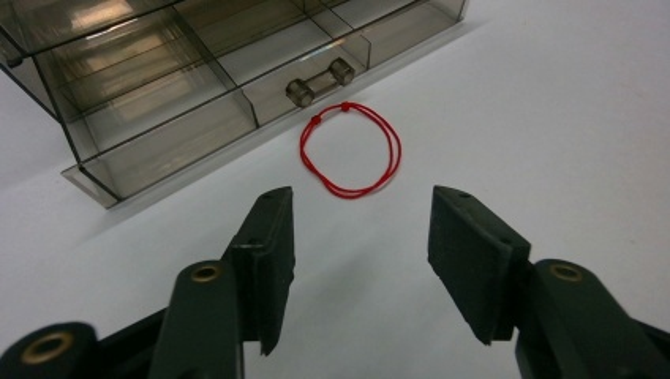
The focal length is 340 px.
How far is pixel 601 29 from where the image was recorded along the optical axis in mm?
217

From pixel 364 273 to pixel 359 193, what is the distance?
0.122 ft

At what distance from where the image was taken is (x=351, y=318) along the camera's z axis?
128 mm

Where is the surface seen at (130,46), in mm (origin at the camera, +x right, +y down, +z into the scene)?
(-126, -88, 209)

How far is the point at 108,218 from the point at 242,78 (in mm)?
101

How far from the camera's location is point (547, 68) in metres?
0.20

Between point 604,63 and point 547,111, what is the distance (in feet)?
0.20

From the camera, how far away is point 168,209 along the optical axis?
154 mm

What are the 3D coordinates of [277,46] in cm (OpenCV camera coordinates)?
(-3.6, -8.9, 21.1)

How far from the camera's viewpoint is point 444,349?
0.12m

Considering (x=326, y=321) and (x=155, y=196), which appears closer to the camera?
(x=326, y=321)

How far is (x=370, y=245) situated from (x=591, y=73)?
16.9cm

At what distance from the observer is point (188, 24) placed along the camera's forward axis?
21.1 cm

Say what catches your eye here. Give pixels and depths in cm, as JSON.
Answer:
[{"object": "drawer box", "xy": [196, 71], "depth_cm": 20.0}]

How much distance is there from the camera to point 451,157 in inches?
6.52

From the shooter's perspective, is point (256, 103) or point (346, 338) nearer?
point (346, 338)

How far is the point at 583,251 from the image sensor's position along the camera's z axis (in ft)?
0.46

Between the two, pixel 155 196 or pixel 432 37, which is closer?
pixel 155 196
